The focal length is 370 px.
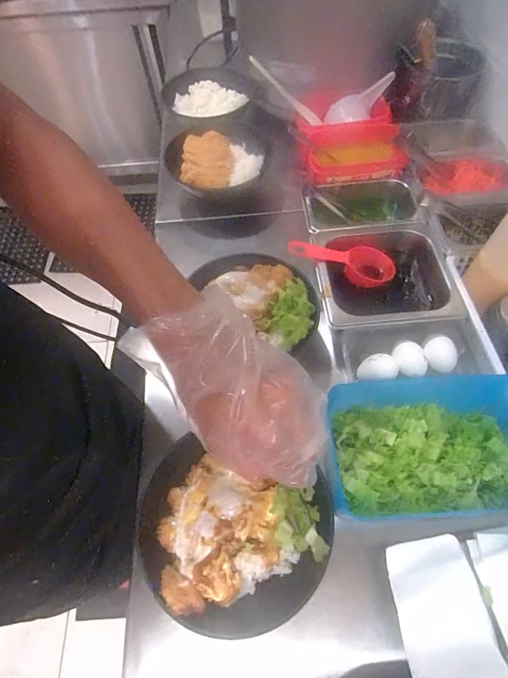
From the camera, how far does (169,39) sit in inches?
49.13

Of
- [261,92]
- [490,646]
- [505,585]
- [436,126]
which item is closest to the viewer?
[490,646]

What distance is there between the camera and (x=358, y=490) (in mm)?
378

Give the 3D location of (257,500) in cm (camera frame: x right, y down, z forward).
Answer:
(0.3, 15.6, 35.6)

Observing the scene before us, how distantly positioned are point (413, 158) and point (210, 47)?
28.75 inches

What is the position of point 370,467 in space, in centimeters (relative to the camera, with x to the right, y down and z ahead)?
(12.5, 13.7, 39.4)

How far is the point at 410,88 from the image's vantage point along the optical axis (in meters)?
0.651

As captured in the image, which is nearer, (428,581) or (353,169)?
(428,581)

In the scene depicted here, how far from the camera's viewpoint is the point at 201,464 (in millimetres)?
389

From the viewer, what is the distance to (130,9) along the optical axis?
1.211m

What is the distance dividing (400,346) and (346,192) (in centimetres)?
28.7

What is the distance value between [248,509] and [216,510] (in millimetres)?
30

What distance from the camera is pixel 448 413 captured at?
0.425 meters

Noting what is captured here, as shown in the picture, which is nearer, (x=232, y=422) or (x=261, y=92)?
(x=232, y=422)

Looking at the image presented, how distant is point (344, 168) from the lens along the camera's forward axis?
58.1 cm

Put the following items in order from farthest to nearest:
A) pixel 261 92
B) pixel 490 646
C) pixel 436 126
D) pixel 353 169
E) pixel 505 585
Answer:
pixel 261 92, pixel 436 126, pixel 353 169, pixel 505 585, pixel 490 646

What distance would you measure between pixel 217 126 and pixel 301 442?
0.649m

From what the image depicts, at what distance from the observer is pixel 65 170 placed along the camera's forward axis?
0.276 meters

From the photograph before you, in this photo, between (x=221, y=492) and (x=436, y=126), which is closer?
(x=221, y=492)

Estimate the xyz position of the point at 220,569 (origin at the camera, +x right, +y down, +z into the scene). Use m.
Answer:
(-0.030, 0.205, 0.327)

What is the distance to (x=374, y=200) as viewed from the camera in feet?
2.006

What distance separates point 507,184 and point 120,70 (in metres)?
1.393

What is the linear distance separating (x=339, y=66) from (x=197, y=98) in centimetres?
32.0
